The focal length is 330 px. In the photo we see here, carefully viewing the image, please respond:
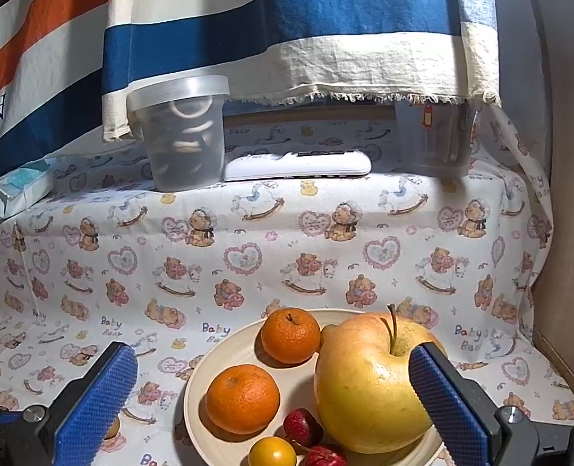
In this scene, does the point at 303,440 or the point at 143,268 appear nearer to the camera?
the point at 303,440

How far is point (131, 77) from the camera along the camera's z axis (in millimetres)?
271

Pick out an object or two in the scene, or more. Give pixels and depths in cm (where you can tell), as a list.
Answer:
- clear tub [181, 136]
- white remote [298, 165]: 29.7 cm
- apple [367, 385]: 15.3 cm

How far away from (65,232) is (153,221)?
0.122 meters

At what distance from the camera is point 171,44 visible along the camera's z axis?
31.2 centimetres

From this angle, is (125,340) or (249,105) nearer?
(125,340)

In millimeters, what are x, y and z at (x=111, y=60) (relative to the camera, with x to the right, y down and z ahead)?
(-159, -162, 238)

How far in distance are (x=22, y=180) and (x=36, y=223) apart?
0.090 metres

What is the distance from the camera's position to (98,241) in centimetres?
31.0

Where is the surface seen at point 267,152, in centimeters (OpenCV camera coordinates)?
(-2.3, -9.6, 37.9)

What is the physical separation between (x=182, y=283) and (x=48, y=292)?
0.203m

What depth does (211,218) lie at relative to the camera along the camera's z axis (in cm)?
29.8

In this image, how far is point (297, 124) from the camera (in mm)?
425

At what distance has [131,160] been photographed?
423 mm

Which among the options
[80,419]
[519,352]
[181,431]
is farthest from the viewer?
[519,352]

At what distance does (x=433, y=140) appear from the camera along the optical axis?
275 mm

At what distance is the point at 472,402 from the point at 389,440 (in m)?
0.105

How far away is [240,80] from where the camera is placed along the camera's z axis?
32.7 centimetres
